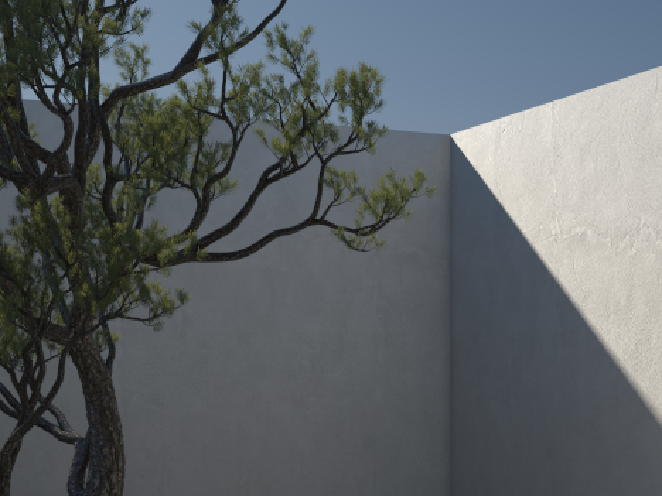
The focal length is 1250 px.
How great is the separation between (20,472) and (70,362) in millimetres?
725

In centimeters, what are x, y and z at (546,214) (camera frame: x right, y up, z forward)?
(131, 20, 767)

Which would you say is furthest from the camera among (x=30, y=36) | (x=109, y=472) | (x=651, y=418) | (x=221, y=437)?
(x=221, y=437)

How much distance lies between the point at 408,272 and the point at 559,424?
170cm

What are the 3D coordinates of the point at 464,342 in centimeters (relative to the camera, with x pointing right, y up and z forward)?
(91, -64, 851)

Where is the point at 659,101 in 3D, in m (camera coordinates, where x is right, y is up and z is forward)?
(1.74, 0.77, 6.74)

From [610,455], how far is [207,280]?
277cm

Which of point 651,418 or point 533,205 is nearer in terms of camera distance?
point 651,418

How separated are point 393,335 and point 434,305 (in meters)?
0.38

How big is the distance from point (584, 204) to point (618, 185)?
33 centimetres

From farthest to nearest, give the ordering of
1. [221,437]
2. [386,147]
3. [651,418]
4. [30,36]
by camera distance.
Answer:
[386,147] → [221,437] → [651,418] → [30,36]

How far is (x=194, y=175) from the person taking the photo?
4.14 m

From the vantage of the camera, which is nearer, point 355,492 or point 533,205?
point 533,205

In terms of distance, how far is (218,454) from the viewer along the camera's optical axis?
7953 millimetres

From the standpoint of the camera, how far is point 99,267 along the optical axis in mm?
3910

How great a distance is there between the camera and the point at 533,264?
25.5ft

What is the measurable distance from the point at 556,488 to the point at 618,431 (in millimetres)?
719

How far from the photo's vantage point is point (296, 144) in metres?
4.37

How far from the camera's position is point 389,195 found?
162 inches

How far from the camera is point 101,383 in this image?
189 inches

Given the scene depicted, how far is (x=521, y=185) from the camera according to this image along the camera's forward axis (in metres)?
7.94

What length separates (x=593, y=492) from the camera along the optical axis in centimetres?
708

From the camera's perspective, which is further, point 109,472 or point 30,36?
point 109,472
